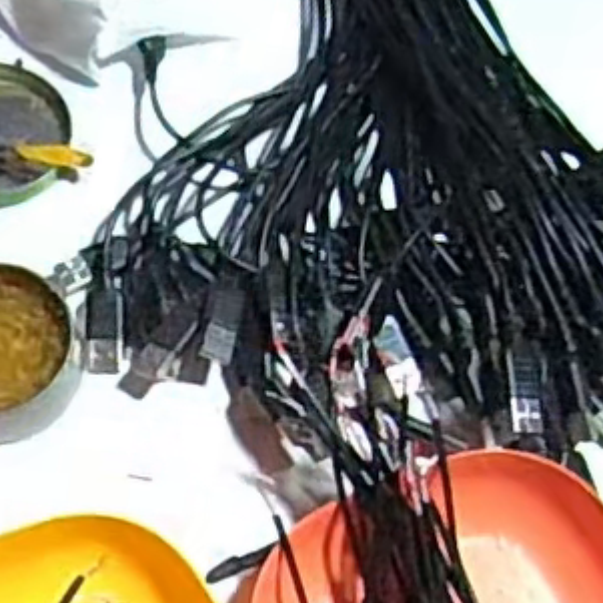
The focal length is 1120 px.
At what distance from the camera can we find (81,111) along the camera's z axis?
0.50m

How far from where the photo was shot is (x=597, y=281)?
1.433 ft

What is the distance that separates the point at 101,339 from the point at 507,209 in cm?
16.6

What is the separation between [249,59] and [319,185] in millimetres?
86

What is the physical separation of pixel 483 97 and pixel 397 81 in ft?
0.12

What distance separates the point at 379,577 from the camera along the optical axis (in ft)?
1.27

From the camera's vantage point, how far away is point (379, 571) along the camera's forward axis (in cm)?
38.7

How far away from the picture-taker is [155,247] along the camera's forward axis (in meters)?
0.46

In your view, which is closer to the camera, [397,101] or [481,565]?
[481,565]

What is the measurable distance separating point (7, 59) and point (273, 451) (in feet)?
0.72

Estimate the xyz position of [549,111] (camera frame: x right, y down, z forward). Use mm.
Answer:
(102, -77, 477)

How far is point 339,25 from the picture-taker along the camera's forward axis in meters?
0.51

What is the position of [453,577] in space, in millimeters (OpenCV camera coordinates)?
(54, 97, 387)

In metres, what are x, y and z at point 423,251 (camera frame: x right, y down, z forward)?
(0.047, -0.019, 0.439)

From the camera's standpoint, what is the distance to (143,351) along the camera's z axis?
43.6 cm

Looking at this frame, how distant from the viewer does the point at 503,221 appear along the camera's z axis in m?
0.44

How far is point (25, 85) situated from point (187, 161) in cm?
8.5

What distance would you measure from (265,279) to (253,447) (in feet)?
0.22

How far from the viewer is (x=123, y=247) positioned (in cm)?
46.2
